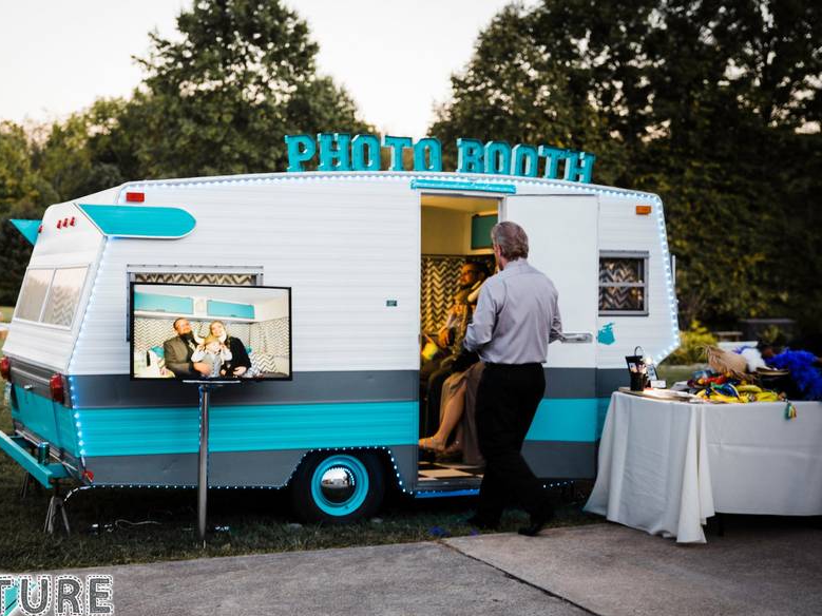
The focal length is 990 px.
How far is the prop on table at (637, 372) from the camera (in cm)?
733.6
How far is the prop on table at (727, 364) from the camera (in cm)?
745.3
